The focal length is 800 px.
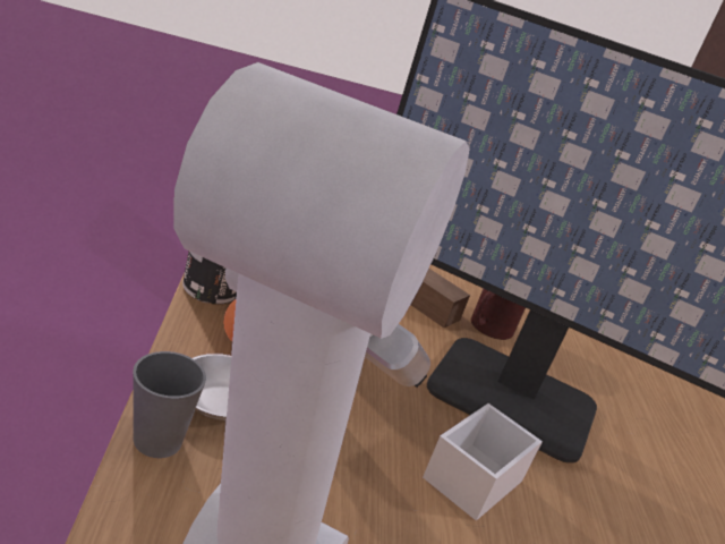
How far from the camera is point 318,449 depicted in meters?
0.49

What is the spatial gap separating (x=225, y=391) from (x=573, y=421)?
0.48 meters

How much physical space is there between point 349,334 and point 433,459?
0.55 metres

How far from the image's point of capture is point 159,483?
822 mm

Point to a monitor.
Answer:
(608, 213)

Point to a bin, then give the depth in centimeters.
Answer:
(487,448), 99.9 centimeters

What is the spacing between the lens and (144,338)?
2485mm

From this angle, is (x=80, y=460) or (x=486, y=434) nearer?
(x=486, y=434)

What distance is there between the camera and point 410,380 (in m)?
0.78

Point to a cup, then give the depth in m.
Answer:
(161, 411), 0.807 m

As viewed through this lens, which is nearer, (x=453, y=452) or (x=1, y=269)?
(x=453, y=452)

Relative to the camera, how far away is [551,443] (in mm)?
1048

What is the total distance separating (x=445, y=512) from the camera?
0.90 metres

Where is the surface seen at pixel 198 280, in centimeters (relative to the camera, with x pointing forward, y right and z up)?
(110.3, -22.9, -1.2)

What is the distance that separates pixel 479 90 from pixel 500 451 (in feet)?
1.46

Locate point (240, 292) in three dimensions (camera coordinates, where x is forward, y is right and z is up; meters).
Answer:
(0.424, -0.065, -0.011)

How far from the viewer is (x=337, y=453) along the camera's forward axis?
519mm

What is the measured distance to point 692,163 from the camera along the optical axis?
92.1 cm

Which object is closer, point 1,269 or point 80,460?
point 80,460

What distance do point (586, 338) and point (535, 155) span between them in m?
0.45
